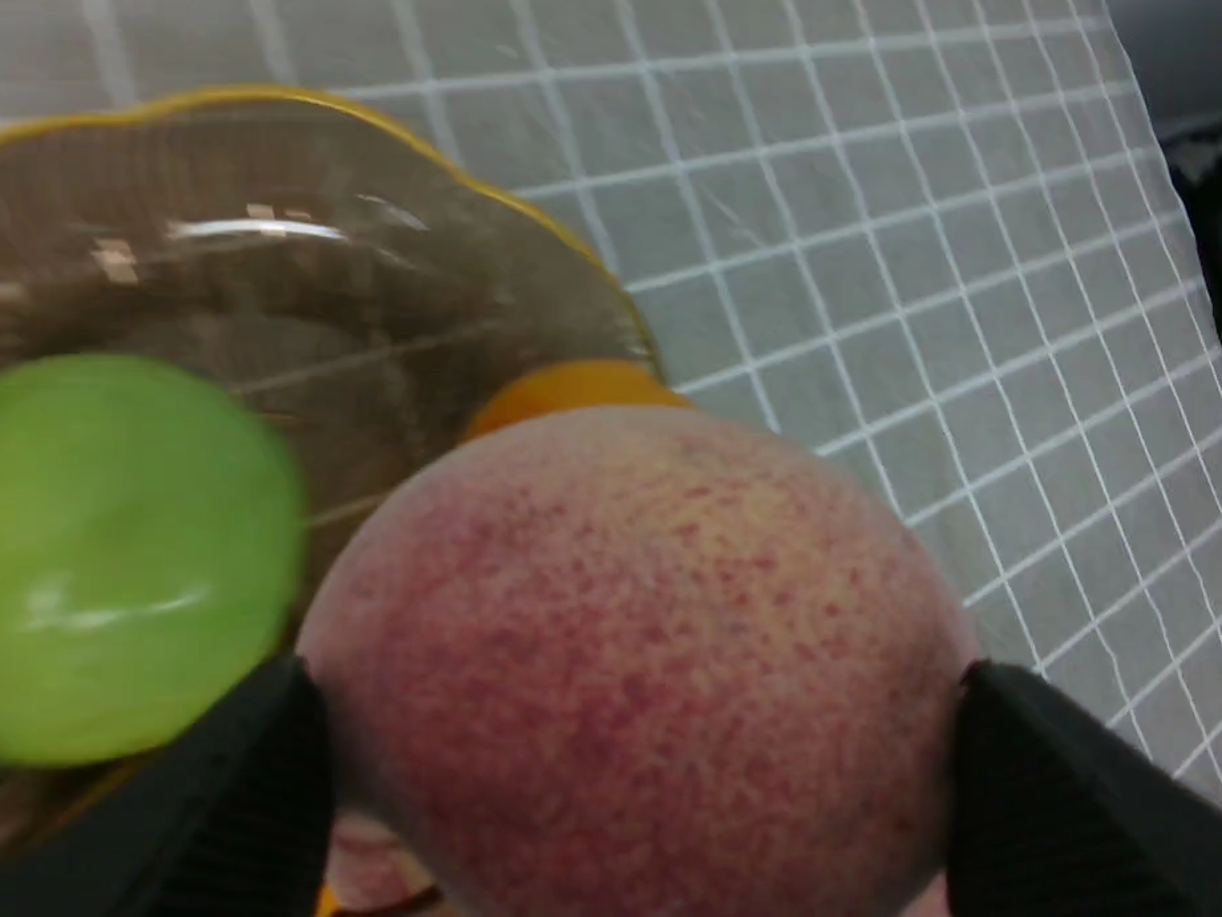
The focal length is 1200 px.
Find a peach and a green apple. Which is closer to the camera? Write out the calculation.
Peach: pixel (638, 653), depth ≈ 10.4 cm
Green apple: pixel (87, 557), depth ≈ 22.0 cm
Compare the depths: 10.4 < 22.0
Answer: peach
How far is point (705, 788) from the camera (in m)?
0.10
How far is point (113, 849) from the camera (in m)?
0.08
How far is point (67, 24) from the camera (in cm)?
31.7
